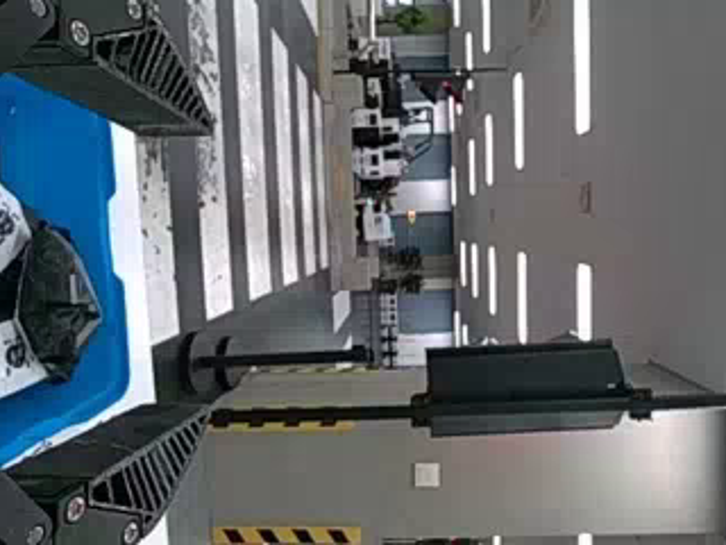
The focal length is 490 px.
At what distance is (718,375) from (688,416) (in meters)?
0.297

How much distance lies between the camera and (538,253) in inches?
233.83

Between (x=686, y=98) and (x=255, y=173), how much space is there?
9.331 feet

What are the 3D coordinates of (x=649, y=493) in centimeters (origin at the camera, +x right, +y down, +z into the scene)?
(147.8, 114.2, 243.6)

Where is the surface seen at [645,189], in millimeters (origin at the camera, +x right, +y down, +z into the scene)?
(1939, -570, 3254)

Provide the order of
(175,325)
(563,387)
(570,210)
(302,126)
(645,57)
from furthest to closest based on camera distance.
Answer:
(302,126) > (570,210) > (645,57) > (175,325) > (563,387)

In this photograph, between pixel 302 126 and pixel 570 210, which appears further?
pixel 302 126

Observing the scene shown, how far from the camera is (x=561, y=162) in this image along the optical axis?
5.024 metres

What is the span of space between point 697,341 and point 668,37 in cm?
188.5

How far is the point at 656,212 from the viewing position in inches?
122.62

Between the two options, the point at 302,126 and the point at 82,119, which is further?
the point at 302,126

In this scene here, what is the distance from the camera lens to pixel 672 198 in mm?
2904

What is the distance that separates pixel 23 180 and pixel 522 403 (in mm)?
1617

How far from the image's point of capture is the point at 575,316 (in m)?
4.639

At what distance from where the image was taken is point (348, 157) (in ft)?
25.388

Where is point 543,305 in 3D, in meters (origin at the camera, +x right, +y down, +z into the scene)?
(2.140, 0.391, 5.712)

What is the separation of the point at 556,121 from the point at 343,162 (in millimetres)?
3466

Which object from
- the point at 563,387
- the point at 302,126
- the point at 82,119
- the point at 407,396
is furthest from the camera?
the point at 302,126

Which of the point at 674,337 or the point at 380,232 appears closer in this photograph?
the point at 674,337

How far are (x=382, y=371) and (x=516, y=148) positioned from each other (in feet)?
15.628

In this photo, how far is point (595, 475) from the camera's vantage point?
2.452m

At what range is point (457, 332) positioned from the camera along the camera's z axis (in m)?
11.306

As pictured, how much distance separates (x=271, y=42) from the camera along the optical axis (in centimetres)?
414.3
